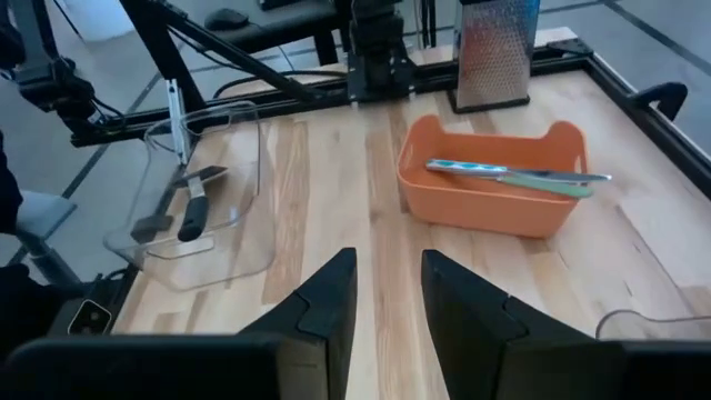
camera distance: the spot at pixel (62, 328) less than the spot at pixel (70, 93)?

yes

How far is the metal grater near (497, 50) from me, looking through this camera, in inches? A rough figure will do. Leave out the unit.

22

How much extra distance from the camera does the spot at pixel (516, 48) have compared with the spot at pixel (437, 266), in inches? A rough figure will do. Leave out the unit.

18

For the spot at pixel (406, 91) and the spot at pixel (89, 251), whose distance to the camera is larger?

spot at pixel (89, 251)

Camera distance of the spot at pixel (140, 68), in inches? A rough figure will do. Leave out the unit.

120

